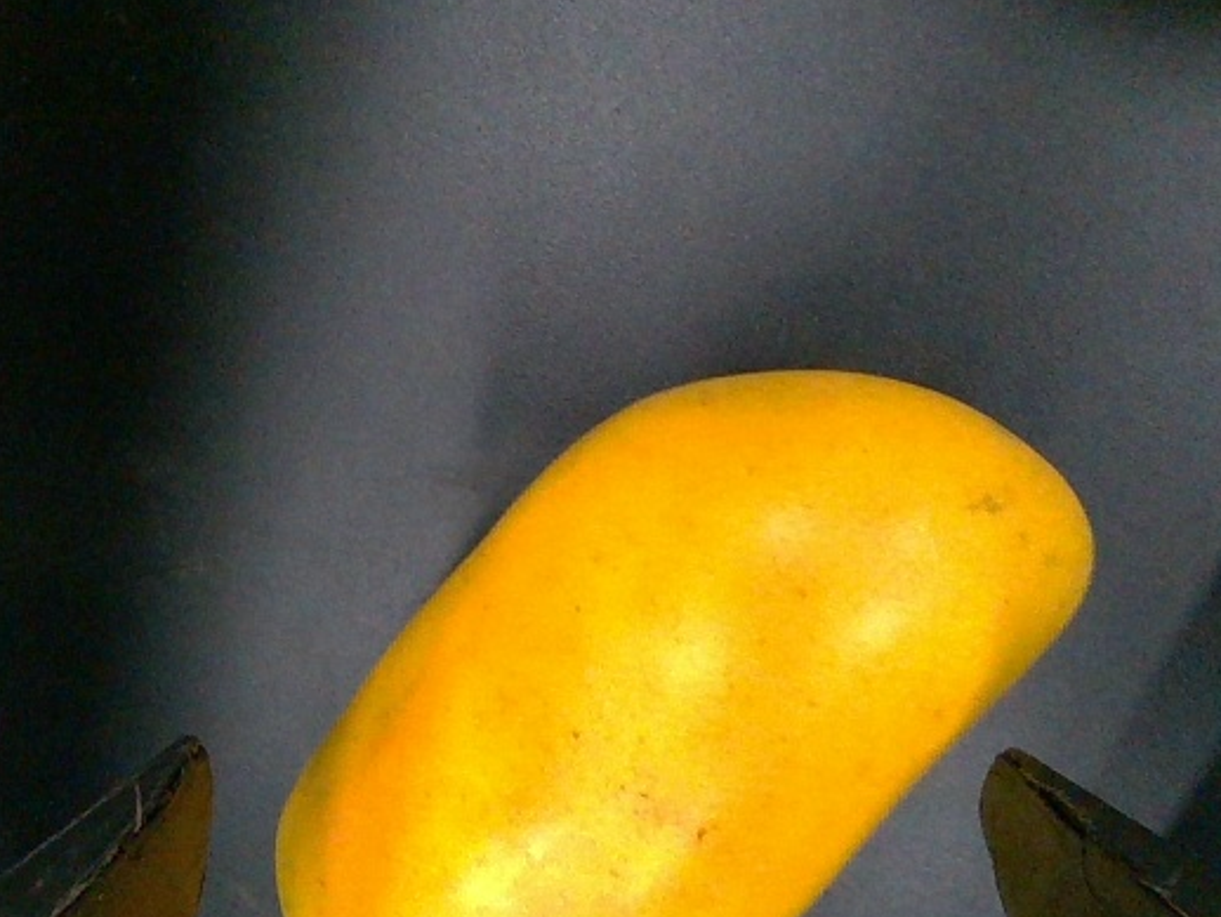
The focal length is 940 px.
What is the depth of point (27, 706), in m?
0.180
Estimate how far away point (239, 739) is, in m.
0.175
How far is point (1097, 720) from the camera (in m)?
0.149
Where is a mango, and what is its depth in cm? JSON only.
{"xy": [689, 706], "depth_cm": 9.6}
